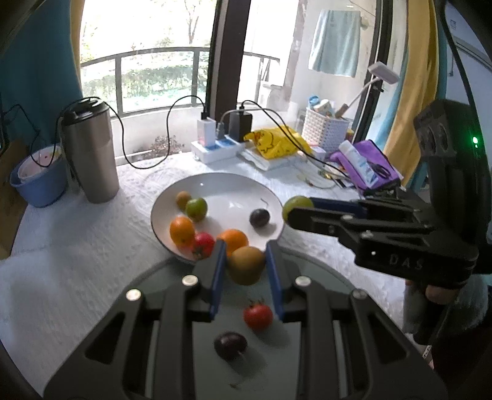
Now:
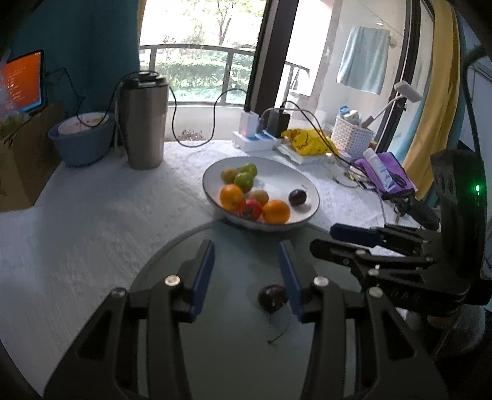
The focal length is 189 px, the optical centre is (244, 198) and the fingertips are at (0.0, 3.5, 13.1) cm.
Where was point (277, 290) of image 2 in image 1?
[233, 338]
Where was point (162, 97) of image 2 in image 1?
[103, 125]
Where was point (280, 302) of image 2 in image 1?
[237, 351]
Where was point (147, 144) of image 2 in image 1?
[98, 176]
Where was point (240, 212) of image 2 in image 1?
[190, 250]
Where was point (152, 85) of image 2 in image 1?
[89, 116]
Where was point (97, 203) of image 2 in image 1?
[60, 248]
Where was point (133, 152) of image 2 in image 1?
[86, 187]
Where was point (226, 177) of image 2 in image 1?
[179, 204]
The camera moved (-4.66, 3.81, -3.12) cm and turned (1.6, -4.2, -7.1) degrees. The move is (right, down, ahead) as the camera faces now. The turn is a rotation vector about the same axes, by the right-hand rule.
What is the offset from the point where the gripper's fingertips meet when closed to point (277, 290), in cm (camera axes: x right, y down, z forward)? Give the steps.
Same point in image 1: (233, 338)
Lens distortion: too large to triangulate
Estimated depth ≈ 15.5 cm
Right of the camera ≈ 3.1 cm
Down from the camera ≈ 8.3 cm
Offset = (right, down, depth) − fingertips = (3.1, 8.3, 15.5) − (0.0, 3.5, 13.1) = (3.1, 4.8, 2.4) cm
Is that point where the fingertips would close? no
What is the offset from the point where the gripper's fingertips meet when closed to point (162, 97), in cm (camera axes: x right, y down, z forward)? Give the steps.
Same point in image 1: (103, 125)
Lens distortion: too large to triangulate
Estimated depth ≈ 25.0 cm
Right of the camera ≈ -13.0 cm
Down from the camera ≈ -16.2 cm
Offset = (right, down, depth) − fingertips = (-13.0, -16.2, 25.0) − (0.0, 3.5, 13.1) = (-13.0, -19.7, 11.9) cm
Is that point where the fingertips would close? no
